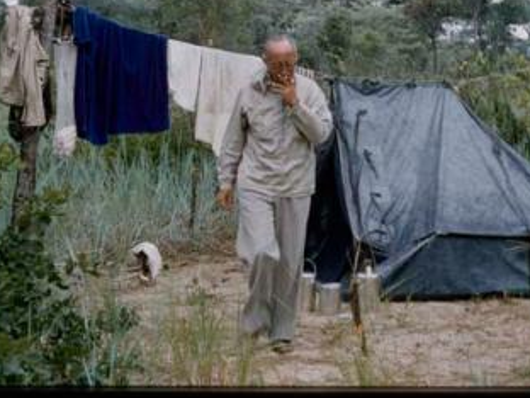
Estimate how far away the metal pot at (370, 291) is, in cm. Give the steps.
Edges: (367, 265), (371, 312)
Actual span: about 22.7 cm
Span in the image = sqrt((371 - 367)^2 + (312 - 265)^2) = 47 px
Focal length: about 1000 px
Distance = focal length * actual span / span in the image = 1000 * 22.7 / 47 = 483.0 cm
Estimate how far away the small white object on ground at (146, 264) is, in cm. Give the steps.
Edges: (142, 241), (155, 280)
Actual span: about 23.1 cm
Span in the image = sqrt((155 - 142)^2 + (280 - 241)^2) = 41 px
Distance = focal length * actual span / span in the image = 1000 * 23.1 / 41 = 563.4 cm
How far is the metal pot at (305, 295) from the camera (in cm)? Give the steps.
Edges: (307, 272), (305, 312)
Actual span: about 20.6 cm
Span in the image = sqrt((307 - 305)^2 + (312 - 272)^2) = 40 px
Distance = focal length * actual span / span in the image = 1000 * 20.6 / 40 = 515.0 cm
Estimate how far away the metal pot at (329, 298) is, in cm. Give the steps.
Edges: (328, 282), (328, 315)
Actual span: about 16.0 cm
Span in the image = 315 - 282 = 33 px
Distance = focal length * actual span / span in the image = 1000 * 16.0 / 33 = 484.8 cm
